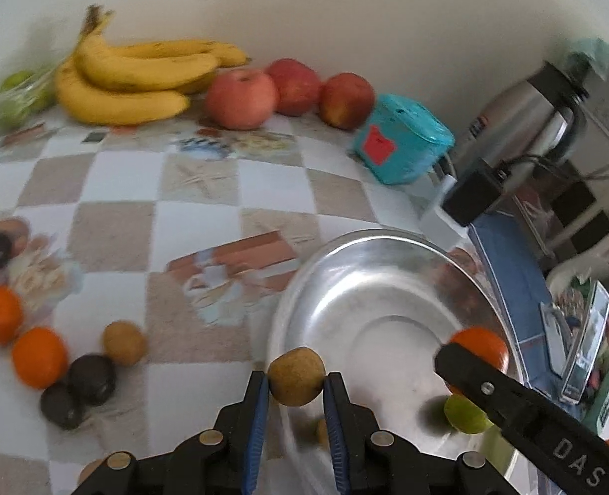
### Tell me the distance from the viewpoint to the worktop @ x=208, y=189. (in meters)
0.241 meters

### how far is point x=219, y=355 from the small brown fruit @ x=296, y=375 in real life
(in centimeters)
7.7 centimeters

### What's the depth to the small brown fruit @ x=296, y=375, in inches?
4.4 inches

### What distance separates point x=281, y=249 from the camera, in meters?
0.232 meters

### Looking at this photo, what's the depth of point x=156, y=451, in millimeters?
124 millimeters

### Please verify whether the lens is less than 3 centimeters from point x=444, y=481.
No

